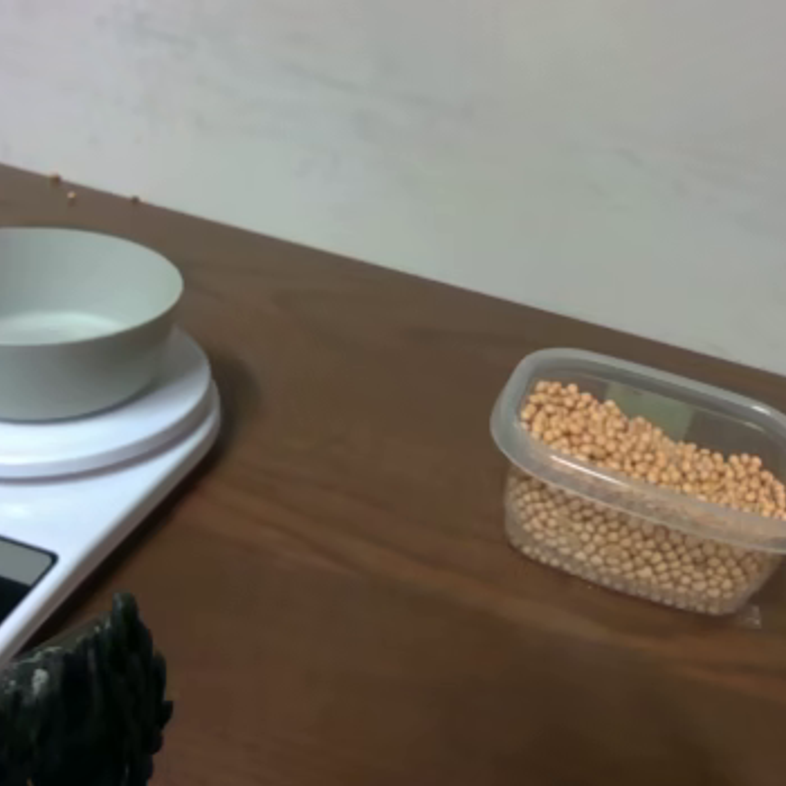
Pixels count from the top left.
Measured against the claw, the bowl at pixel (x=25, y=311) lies left.
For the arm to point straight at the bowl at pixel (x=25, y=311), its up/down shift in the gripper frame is 3.9 cm down.
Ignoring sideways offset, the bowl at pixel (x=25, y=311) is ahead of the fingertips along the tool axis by 27.6 cm.
